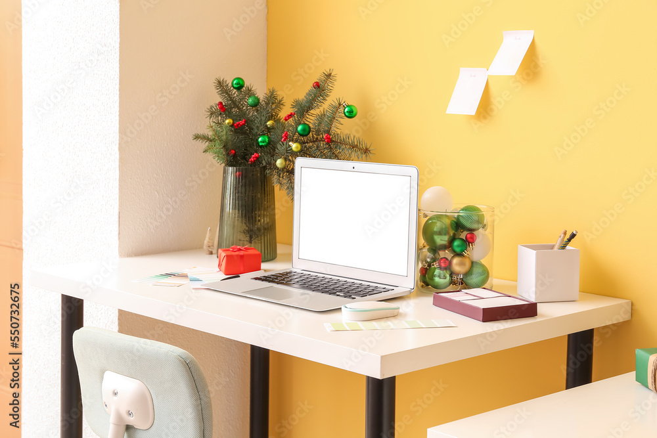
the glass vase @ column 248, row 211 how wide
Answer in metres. 0.12
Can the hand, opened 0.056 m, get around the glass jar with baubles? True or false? false
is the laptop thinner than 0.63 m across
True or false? true
